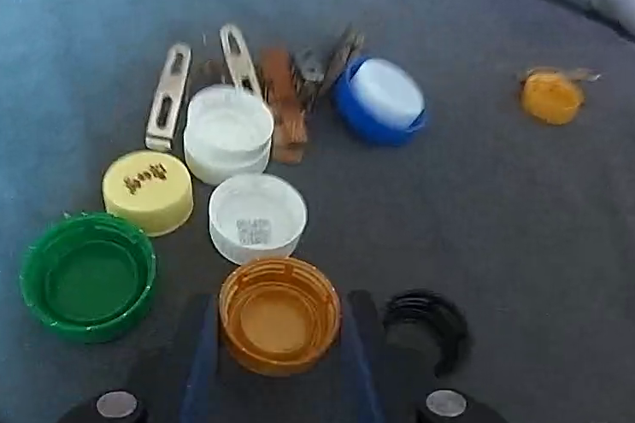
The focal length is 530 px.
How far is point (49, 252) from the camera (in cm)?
14.3
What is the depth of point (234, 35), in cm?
22.7
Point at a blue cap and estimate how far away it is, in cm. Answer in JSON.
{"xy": [381, 100], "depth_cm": 19.6}
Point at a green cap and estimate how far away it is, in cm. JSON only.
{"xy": [87, 290], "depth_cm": 14.1}
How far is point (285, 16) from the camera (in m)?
0.256
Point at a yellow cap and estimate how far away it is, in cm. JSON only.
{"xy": [146, 193], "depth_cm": 16.0}
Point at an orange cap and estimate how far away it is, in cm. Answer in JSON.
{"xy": [278, 327], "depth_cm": 11.9}
